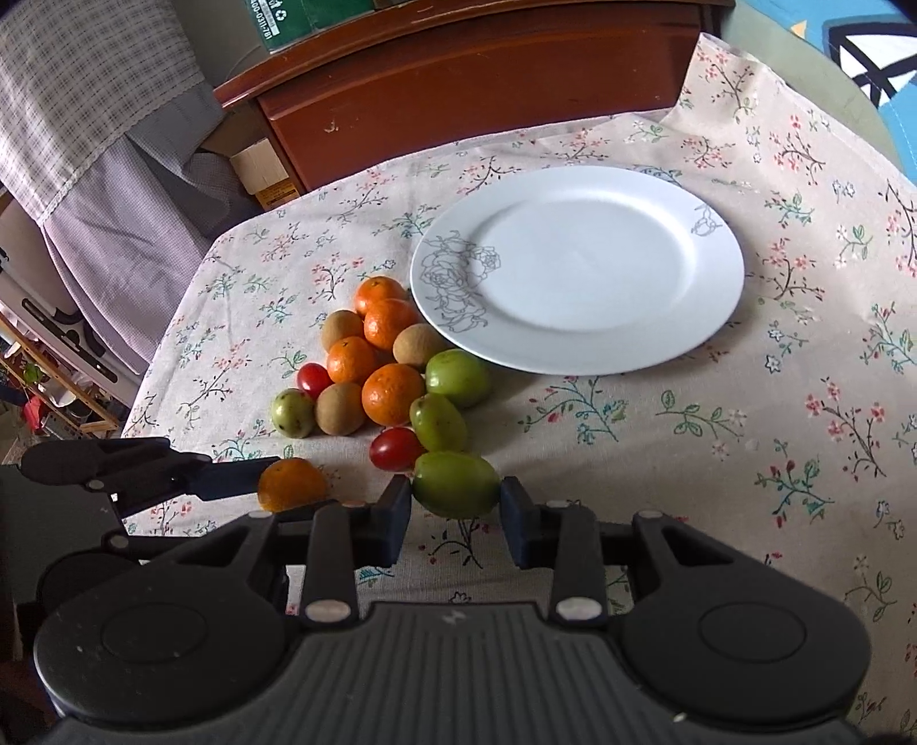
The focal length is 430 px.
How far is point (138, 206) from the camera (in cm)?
44.2
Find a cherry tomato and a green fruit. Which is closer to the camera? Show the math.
Cherry tomato: pixel (396, 449), depth ≈ 19.8 cm
Green fruit: pixel (455, 485), depth ≈ 13.8 cm
Compare the depths: 13.8 < 19.8
Answer: green fruit
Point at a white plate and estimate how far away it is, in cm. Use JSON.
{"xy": [716, 320], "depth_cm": 18.3}
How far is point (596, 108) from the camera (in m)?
0.33
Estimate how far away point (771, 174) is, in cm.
23.7
